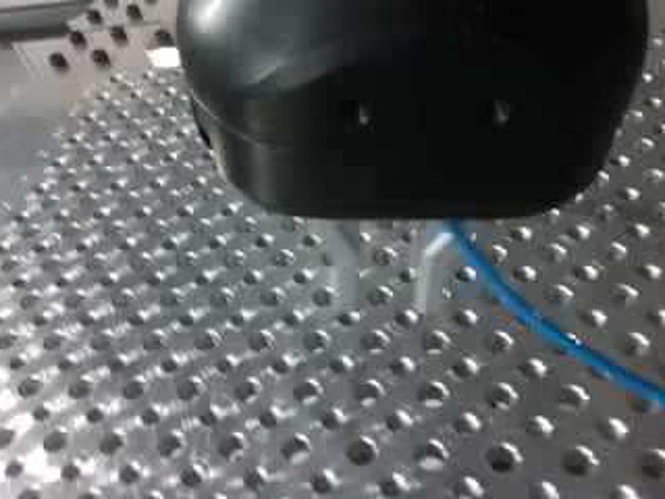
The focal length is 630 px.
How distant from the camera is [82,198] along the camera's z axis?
0.977 feet

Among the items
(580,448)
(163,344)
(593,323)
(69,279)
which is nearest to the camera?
(580,448)

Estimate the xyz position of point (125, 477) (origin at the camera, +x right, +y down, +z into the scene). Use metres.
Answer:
(-0.063, 0.070, 0.193)

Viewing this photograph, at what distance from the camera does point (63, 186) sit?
30.7cm

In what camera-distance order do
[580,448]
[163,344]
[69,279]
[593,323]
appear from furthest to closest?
[69,279], [163,344], [593,323], [580,448]

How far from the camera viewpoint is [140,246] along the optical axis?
0.267 metres

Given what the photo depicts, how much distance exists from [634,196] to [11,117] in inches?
12.87

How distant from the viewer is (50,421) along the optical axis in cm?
21.2

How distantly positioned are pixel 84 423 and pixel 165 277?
0.212 feet

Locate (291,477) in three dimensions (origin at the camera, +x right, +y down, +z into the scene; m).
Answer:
(-0.012, 0.067, 0.183)

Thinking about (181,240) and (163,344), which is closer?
(163,344)

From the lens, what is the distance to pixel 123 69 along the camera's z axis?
38.3 centimetres

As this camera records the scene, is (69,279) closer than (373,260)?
No

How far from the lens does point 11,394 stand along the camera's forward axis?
22.3 centimetres

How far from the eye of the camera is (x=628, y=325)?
20.1 cm

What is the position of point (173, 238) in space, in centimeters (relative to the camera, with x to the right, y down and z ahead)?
(-6.7, -0.5, 26.7)

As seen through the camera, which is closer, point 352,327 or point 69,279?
point 352,327

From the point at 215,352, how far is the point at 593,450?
0.409 feet

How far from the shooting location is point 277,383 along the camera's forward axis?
20.8 centimetres

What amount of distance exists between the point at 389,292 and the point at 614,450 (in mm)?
89

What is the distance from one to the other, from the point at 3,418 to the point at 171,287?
72mm

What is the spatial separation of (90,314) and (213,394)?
6.8cm

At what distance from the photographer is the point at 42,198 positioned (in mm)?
303
